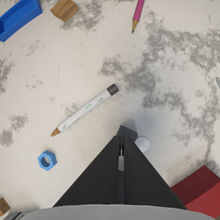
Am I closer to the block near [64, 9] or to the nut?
The nut
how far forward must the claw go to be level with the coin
3.8 centimeters
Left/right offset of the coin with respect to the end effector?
2.8 centimeters right
